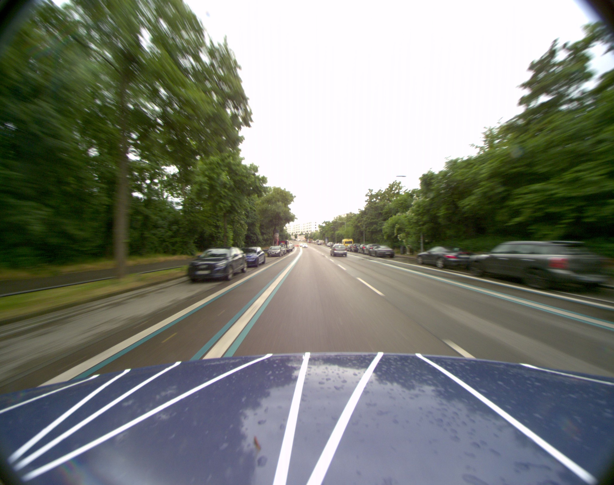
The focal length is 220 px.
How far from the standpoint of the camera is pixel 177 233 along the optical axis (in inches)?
929

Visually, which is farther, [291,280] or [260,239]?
[260,239]

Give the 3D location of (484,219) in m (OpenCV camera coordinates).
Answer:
(12.60, -1.84, 15.45)

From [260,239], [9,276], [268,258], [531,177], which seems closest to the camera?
[9,276]

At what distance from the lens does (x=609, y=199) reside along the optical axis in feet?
27.6

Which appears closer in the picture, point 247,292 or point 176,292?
point 247,292

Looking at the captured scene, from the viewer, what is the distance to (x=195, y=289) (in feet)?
27.5

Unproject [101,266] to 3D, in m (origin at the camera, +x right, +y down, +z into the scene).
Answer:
(-11.81, 1.22, 12.29)

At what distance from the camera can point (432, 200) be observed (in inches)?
719

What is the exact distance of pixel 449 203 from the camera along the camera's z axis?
1643 centimetres

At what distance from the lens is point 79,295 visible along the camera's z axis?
6.46m

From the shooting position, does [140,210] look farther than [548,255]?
Yes

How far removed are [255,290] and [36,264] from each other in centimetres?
1061

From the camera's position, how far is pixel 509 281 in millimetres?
8926

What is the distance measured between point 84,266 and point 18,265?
8.45 ft

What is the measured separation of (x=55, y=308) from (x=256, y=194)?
13.8m

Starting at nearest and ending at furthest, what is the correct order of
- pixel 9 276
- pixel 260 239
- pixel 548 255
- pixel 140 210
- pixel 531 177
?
1. pixel 548 255
2. pixel 9 276
3. pixel 531 177
4. pixel 140 210
5. pixel 260 239

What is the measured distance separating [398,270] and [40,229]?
16.5m

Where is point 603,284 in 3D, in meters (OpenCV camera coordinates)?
(8.48, 1.14, 6.19)

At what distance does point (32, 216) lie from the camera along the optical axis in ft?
29.8

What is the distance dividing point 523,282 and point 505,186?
8.30 meters

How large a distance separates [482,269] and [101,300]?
547 inches

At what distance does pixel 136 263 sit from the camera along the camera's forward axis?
14.7 metres
